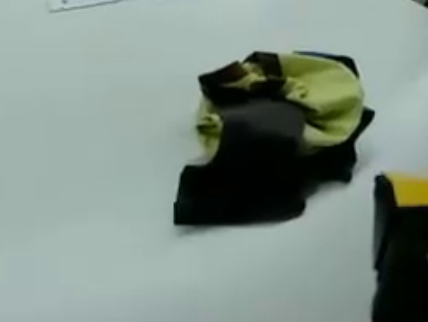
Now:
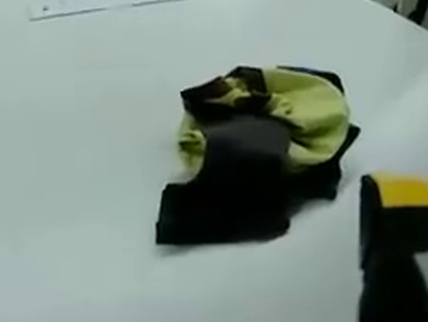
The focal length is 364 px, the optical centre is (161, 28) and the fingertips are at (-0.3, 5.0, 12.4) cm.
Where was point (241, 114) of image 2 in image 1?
[257, 98]
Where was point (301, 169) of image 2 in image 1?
[316, 150]
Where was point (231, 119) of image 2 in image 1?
[247, 103]
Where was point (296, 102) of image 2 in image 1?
[311, 85]
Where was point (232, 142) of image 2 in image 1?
[248, 125]
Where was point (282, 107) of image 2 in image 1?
[297, 91]
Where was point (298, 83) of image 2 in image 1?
[313, 67]
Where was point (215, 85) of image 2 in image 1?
[232, 69]
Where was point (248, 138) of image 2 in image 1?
[263, 121]
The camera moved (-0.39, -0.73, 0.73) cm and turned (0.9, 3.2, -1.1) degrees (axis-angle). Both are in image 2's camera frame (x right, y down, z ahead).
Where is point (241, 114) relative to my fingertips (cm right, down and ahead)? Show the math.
In image 1: (257, 98)
Lens distortion: small
Corrected for the turn = (257, 98) rotated by (-0.9, -3.2, 1.1) degrees = (234, 105)
Parallax in y = 105 - 114 = -9 px, too small to triangulate
Depth by eye ≈ 31.8 cm
Right of the camera ≈ 7.3 cm
Down from the camera ≈ 7.8 cm
Offset = (right, down, depth) - fingertips = (7.3, 7.8, 31.8) - (-0.3, 5.0, 12.4) = (7.6, 2.8, 19.4) cm
Is that point where the fingertips would close? no
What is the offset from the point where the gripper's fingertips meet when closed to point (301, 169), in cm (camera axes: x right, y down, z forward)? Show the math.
In image 1: (316, 150)
Lens distortion: too large to triangulate
Depth by eye ≈ 29.9 cm
Right of the camera ≈ 12.9 cm
Down from the camera ≈ 13.0 cm
Offset = (right, down, depth) - fingertips = (12.9, 13.0, 29.9) - (-0.3, 5.0, 12.4) = (13.2, 8.0, 17.5) cm
Is that point where the fingertips would close? no
